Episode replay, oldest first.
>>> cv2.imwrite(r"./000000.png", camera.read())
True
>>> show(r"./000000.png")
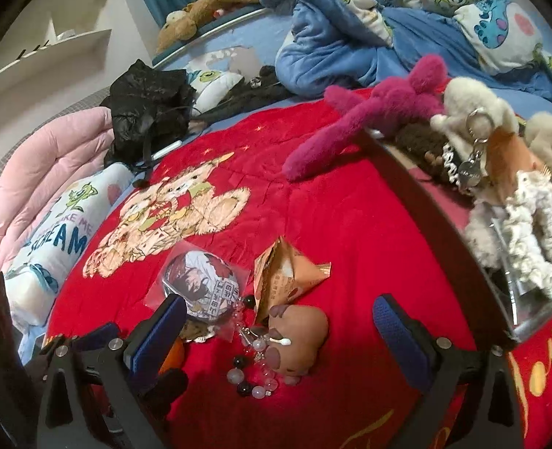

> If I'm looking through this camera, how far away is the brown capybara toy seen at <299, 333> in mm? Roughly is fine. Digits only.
105
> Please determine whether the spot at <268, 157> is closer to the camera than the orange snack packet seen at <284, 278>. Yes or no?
No.
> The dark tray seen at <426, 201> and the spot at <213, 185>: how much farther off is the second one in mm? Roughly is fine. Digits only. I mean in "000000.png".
216
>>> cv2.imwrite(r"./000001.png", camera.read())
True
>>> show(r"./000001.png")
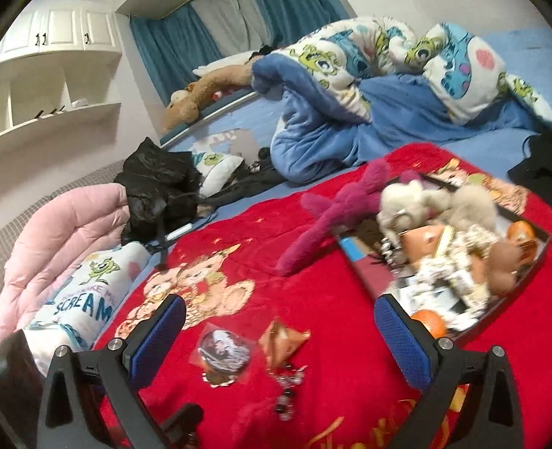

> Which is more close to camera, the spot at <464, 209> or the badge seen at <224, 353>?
spot at <464, 209>
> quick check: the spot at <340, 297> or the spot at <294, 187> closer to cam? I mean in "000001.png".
spot at <340, 297>
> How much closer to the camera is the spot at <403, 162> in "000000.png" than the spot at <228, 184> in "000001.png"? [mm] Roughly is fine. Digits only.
1012
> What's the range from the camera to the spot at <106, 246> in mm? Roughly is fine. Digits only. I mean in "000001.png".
858
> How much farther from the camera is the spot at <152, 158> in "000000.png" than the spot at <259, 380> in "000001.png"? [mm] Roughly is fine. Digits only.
549
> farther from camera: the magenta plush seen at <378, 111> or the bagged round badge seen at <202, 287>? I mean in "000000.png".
magenta plush
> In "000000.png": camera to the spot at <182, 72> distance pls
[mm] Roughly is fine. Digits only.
941
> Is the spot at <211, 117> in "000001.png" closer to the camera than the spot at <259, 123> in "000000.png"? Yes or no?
No.
